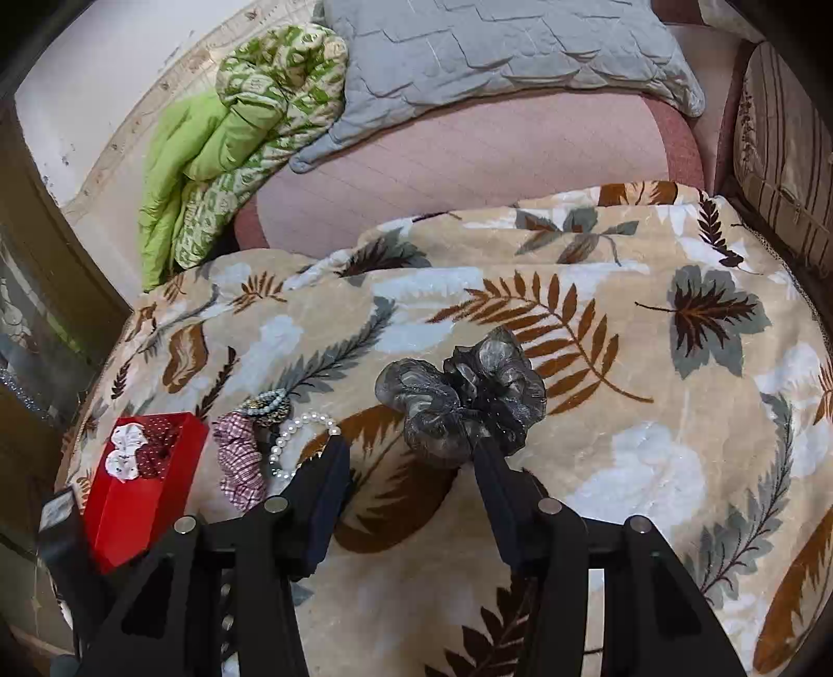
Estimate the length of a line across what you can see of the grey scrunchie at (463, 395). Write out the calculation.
True size ~ 8.8 cm
Edges: (405, 424), (541, 378)
Size in the image = sqrt((541 - 405)**2 + (424 - 378)**2) = 144 px
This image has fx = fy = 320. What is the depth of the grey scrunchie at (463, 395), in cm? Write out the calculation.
Distance from the camera = focal length * true size / size in the image = 320 * 8.8 / 144 = 19.6 cm
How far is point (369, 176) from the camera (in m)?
0.381
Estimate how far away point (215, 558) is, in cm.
6.1
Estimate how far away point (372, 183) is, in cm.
38.5
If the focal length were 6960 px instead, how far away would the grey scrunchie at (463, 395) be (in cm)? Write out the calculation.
Distance from the camera = focal length * true size / size in the image = 6960 * 8.8 / 144 = 425.3 cm
